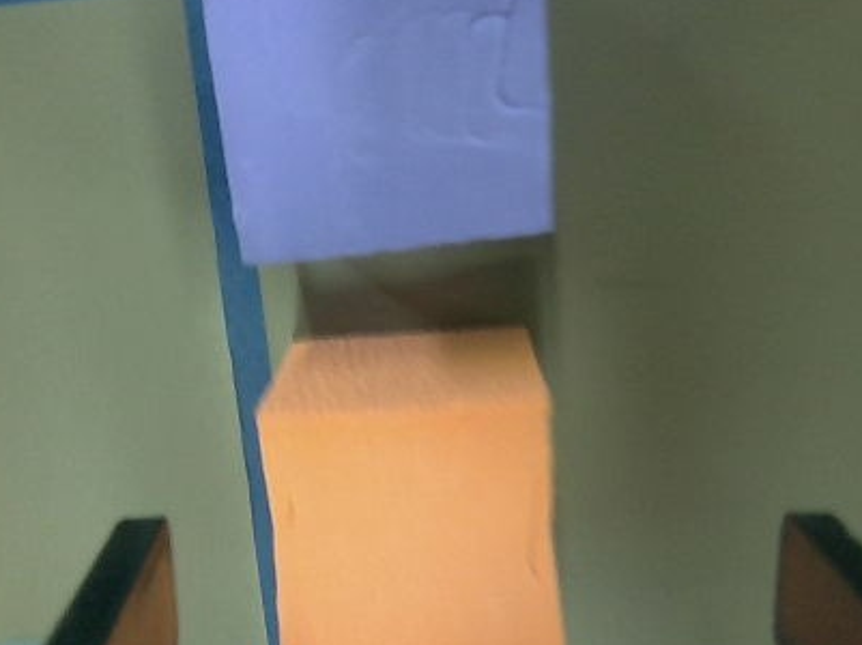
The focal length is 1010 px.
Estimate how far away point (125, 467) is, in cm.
26.4
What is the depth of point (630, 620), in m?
0.268
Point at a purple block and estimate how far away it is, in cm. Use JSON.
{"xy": [377, 31], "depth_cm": 17.8}
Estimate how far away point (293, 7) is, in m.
0.178
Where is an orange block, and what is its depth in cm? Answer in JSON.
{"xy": [407, 443], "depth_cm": 19.9}
